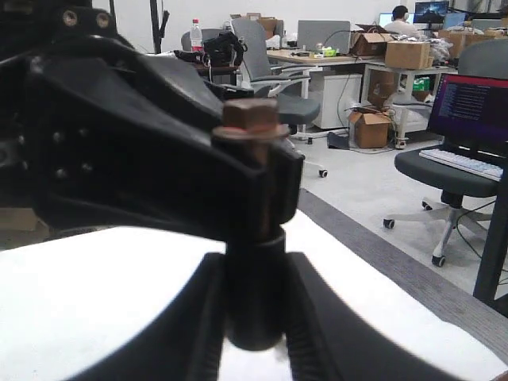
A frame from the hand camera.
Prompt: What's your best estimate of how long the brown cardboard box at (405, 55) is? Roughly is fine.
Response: About 33 centimetres, I think.

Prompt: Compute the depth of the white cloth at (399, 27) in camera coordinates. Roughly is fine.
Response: About 368 centimetres from the camera.

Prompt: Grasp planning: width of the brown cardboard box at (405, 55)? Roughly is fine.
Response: It measures about 21 centimetres.

